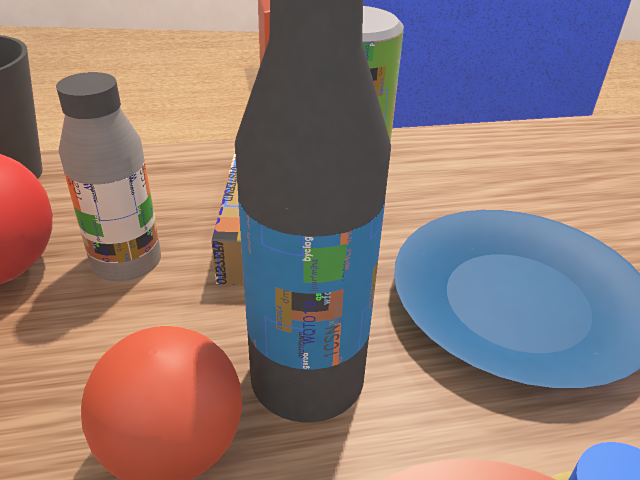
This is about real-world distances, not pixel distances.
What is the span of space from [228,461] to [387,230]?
200 mm

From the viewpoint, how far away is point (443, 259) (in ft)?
1.236

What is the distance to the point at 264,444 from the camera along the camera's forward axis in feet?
0.913

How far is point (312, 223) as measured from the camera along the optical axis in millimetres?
214

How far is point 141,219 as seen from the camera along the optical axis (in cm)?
34.8

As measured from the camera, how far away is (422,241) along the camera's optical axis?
381 millimetres

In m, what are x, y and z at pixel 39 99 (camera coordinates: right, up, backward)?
(-1.126, 0.564, -2.370)

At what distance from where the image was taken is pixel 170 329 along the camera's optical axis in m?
0.250

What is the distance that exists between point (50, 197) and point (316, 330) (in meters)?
0.279

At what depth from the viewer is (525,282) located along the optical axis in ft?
1.209

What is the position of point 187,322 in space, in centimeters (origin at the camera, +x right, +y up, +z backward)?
(-7.6, -4.7, -33.9)

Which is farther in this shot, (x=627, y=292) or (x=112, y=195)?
(x=627, y=292)

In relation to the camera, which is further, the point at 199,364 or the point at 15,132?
the point at 15,132

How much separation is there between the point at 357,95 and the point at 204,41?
9.686ft

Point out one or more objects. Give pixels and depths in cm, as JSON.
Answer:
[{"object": "plate", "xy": [523, 297], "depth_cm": 35.8}, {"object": "ball", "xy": [161, 405], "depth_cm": 22.3}]

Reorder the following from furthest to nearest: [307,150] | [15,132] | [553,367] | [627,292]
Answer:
1. [15,132]
2. [627,292]
3. [553,367]
4. [307,150]

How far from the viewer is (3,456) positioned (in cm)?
27.0

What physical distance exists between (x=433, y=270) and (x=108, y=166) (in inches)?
7.85
